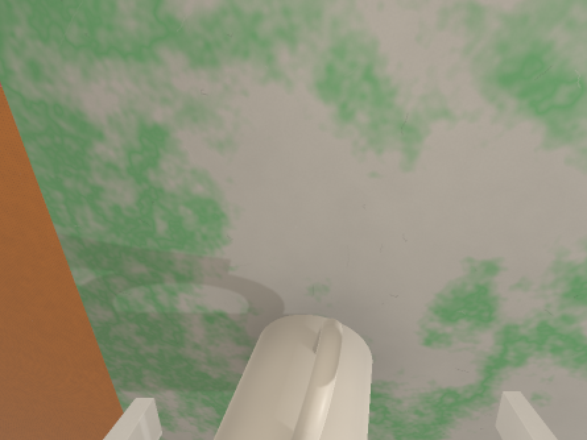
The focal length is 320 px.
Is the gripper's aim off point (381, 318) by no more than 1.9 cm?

no

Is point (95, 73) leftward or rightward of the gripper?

left

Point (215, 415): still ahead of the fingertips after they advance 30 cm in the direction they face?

no

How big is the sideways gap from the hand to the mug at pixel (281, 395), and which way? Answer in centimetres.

left by 2.3

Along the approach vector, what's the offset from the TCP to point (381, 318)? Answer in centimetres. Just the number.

7.9

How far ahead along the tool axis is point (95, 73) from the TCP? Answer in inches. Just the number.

2.9

